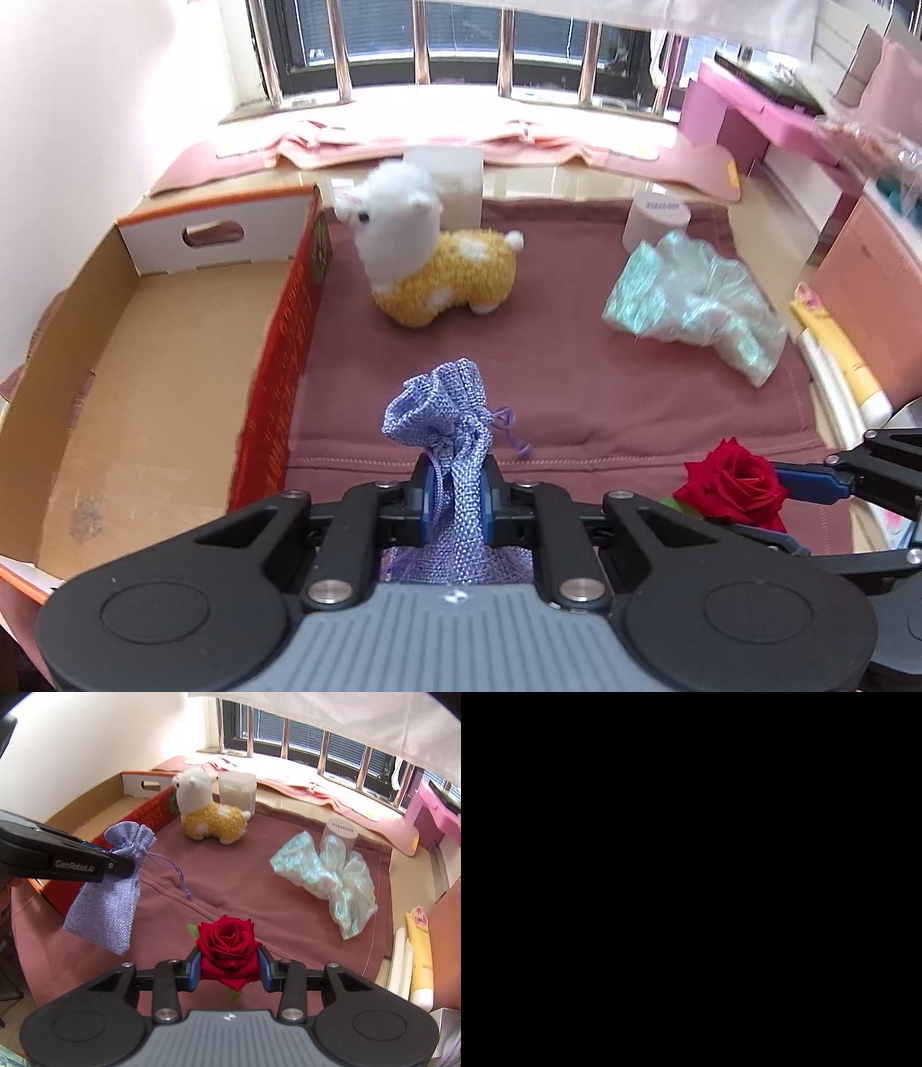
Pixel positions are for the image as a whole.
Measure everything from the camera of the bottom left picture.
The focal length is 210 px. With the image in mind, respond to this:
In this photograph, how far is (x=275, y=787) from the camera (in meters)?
0.451

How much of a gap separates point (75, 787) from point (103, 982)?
2.171 feet

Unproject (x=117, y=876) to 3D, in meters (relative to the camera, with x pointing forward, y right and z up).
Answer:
(0.180, -0.104, 0.022)

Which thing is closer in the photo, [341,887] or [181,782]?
[341,887]

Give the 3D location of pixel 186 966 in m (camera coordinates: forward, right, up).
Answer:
(0.103, -0.022, -0.033)

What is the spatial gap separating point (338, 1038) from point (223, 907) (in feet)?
0.718

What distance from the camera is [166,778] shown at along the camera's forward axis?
0.382 meters

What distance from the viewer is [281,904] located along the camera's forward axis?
0.260 m

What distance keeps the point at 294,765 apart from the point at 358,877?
51.7cm

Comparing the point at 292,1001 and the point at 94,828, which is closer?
the point at 292,1001

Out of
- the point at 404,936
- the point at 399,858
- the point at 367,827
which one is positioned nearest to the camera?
the point at 404,936

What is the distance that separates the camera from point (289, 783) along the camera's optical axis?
484 mm

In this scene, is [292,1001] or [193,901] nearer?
[292,1001]

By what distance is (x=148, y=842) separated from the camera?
0.664ft

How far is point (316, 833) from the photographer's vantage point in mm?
352

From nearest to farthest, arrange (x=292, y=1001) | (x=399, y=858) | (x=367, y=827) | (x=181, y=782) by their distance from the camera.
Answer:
(x=292, y=1001)
(x=181, y=782)
(x=399, y=858)
(x=367, y=827)

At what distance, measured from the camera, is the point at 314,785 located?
47.5 centimetres

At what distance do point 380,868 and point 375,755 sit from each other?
0.502m

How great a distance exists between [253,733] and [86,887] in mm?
732

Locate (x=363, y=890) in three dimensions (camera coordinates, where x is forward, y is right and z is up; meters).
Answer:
(0.221, 0.158, 0.011)

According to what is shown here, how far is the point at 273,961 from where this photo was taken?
0.362 feet

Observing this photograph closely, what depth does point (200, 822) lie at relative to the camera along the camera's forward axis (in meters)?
0.309

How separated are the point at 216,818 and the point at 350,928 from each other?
238 millimetres
